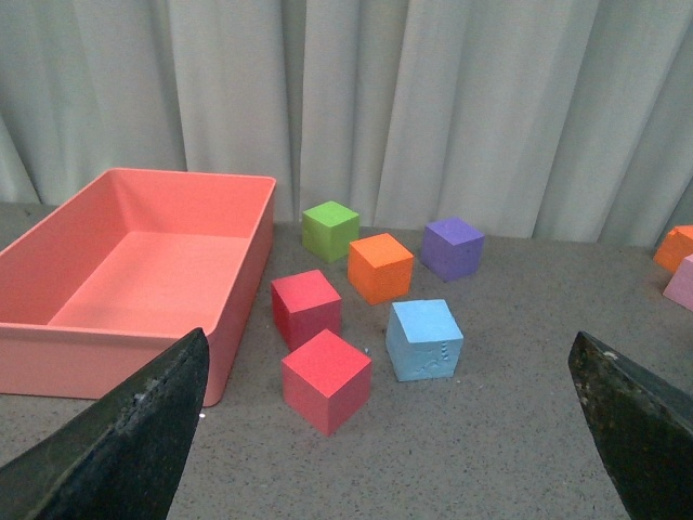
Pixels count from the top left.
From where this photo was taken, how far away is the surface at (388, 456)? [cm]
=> ~37.7 cm.
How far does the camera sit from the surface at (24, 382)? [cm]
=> ~39.2 cm.
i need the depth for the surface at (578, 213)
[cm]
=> ~69.7 cm.
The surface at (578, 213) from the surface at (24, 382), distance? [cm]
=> ~76.3 cm.
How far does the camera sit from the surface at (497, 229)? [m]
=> ~0.713 m.
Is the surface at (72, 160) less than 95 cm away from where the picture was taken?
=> Yes.
